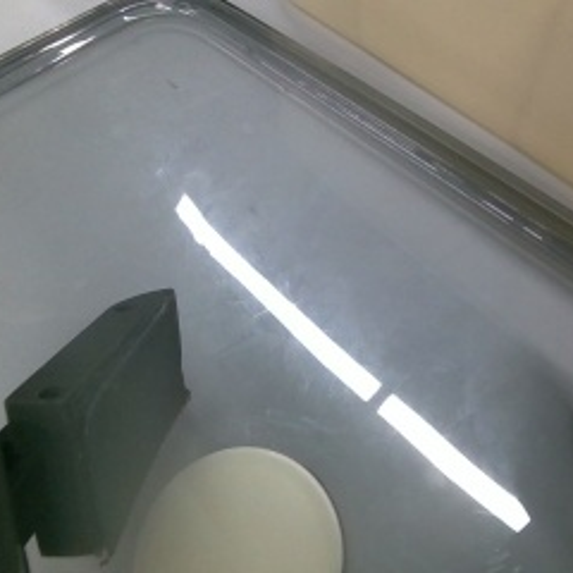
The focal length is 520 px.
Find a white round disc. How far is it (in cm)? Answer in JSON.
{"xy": [242, 516], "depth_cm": 9.2}
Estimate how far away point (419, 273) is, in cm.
12.0
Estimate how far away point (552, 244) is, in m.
0.12
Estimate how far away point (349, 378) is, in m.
0.11
